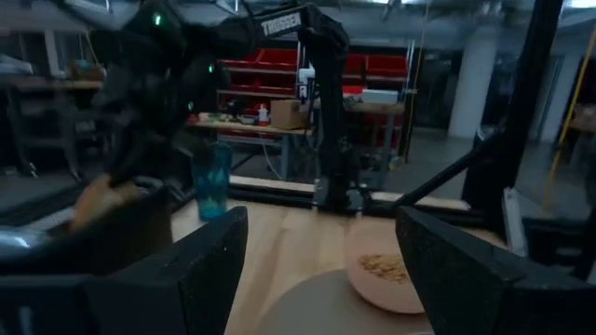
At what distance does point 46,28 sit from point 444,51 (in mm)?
5694

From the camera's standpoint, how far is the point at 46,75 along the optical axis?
10.582ft

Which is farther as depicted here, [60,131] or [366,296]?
[60,131]

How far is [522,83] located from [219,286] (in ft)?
2.443

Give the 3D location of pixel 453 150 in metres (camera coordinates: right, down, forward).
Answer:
(2.571, -0.337, 5.011)

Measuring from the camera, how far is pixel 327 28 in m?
0.561

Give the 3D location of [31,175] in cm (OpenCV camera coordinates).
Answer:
(-286.6, 5.3, 318.2)

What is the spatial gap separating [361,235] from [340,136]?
0.253 m

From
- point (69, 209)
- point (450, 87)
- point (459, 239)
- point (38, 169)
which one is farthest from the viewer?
point (450, 87)

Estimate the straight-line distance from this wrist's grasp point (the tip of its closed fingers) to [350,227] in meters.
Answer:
0.583

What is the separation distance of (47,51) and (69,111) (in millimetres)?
1218

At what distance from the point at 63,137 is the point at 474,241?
3.955 meters

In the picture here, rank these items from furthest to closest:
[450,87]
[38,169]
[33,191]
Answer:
1. [450,87]
2. [38,169]
3. [33,191]

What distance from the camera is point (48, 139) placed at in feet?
10.574

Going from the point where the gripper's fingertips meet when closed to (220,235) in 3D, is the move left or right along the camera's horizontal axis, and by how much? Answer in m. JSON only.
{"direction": "left", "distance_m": 0.031}

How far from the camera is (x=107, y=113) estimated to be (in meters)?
0.369

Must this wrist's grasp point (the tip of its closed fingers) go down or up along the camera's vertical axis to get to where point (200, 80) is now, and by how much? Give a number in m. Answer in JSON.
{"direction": "up", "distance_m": 0.137}

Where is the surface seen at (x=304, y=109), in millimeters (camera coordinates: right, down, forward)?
(47, -566, 2796)

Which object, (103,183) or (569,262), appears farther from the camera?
(569,262)

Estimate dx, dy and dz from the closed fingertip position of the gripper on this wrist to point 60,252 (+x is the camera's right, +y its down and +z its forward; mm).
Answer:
(-223, 54, 157)

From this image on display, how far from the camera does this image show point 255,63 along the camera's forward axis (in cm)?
405.8

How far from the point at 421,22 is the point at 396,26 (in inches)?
15.52

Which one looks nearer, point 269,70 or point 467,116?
point 269,70

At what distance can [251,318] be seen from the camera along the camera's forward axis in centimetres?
40.0

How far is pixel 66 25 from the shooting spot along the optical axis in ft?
12.735

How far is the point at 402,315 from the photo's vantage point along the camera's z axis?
415 millimetres

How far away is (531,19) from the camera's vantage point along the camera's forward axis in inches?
23.46
